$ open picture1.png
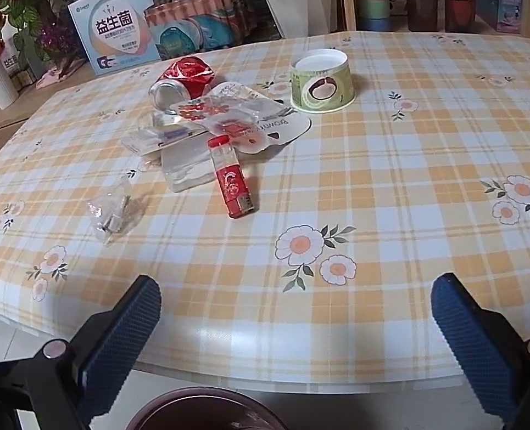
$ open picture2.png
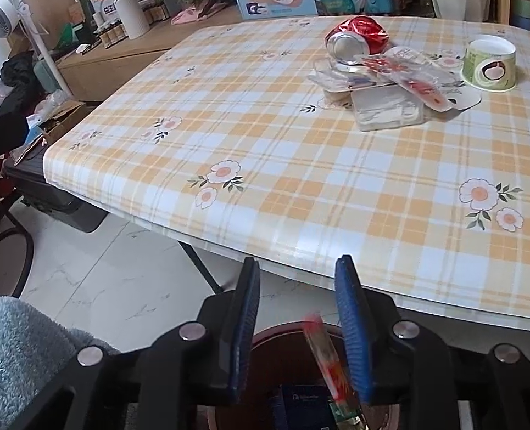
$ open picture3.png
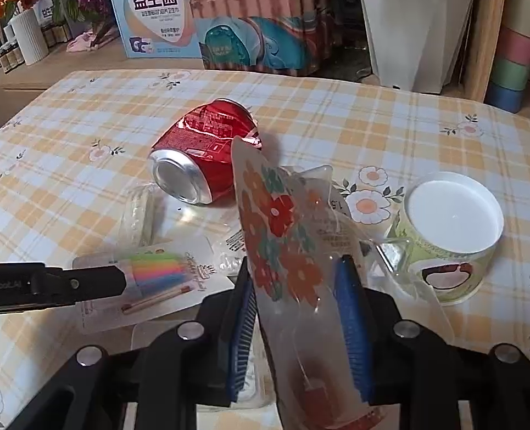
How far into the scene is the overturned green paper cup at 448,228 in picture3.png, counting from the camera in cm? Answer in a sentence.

Seen from the camera, the overturned green paper cup at 448,228 in picture3.png lies at a depth of 18.5 cm.

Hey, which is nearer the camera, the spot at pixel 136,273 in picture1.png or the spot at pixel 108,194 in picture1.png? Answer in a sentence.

Checking the spot at pixel 136,273 in picture1.png against the spot at pixel 108,194 in picture1.png, the one with less depth is the spot at pixel 136,273 in picture1.png.

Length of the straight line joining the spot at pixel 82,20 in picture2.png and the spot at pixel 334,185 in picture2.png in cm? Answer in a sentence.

The distance from the spot at pixel 82,20 in picture2.png to the spot at pixel 334,185 in picture2.png is 199.3 cm.

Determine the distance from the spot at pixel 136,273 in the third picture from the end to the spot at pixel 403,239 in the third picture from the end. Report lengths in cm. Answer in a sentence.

As the crow flies, the spot at pixel 136,273 in the third picture from the end to the spot at pixel 403,239 in the third picture from the end is 22.8 cm.

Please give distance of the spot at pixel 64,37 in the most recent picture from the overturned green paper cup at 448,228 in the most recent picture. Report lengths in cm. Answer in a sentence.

The spot at pixel 64,37 in the most recent picture and the overturned green paper cup at 448,228 in the most recent picture are 133.9 cm apart.

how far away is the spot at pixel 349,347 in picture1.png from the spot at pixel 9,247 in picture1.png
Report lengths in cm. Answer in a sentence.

The estimated distance from the spot at pixel 349,347 in picture1.png to the spot at pixel 9,247 in picture1.png is 41.9 cm.

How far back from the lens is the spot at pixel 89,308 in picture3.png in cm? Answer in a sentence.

From where the picture was taken, the spot at pixel 89,308 in picture3.png is about 23.3 cm away.

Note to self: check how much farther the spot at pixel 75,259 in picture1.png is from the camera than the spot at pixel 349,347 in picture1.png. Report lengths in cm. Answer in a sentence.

The distance from the camera to the spot at pixel 75,259 in picture1.png exceeds that to the spot at pixel 349,347 in picture1.png by 10.4 cm.

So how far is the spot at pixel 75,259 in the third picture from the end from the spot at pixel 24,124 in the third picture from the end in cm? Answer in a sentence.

Measured in 3D, the distance from the spot at pixel 75,259 in the third picture from the end to the spot at pixel 24,124 in the third picture from the end is 58.6 cm.

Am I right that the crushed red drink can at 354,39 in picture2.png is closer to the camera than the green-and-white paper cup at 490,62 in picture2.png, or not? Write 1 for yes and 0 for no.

0

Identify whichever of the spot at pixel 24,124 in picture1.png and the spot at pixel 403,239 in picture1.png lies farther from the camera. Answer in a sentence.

Out of the spot at pixel 24,124 in picture1.png and the spot at pixel 403,239 in picture1.png, the one further from the camera is the spot at pixel 24,124 in picture1.png.

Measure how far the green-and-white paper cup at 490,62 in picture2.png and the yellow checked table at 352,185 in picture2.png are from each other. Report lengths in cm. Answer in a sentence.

Going straight from the green-and-white paper cup at 490,62 in picture2.png to the yellow checked table at 352,185 in picture2.png covers 25.6 cm.

